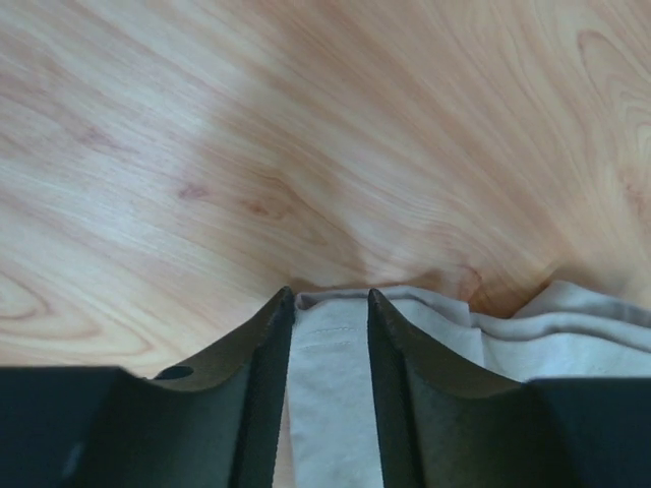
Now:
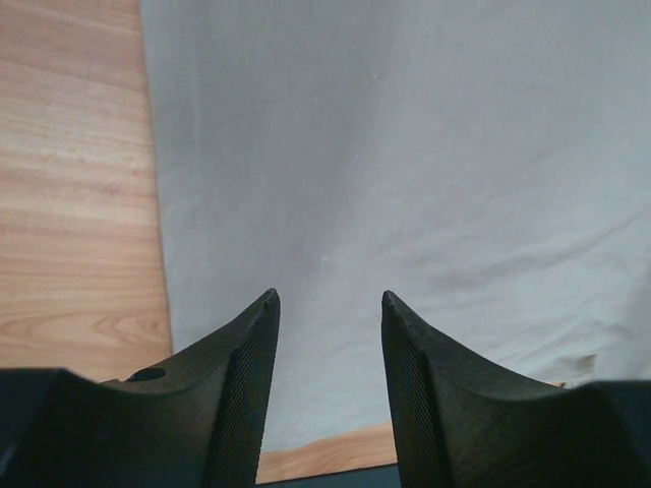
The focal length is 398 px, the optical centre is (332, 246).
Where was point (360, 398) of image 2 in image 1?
out of view
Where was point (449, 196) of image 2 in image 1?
out of view
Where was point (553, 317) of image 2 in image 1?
out of view
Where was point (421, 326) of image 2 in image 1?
on the gripper
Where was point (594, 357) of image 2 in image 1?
out of view
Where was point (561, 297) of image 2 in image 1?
out of view
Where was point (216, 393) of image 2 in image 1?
on the gripper
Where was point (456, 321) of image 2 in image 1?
out of view
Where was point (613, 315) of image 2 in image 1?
out of view
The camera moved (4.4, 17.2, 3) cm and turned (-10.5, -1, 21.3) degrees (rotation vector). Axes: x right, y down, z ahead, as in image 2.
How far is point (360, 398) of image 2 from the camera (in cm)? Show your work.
Same point in image 1: out of view, so can't triangulate
Estimated depth: about 32.8 cm
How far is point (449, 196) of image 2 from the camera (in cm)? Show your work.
Same point in image 1: out of view, so can't triangulate
Estimated depth: about 25.8 cm
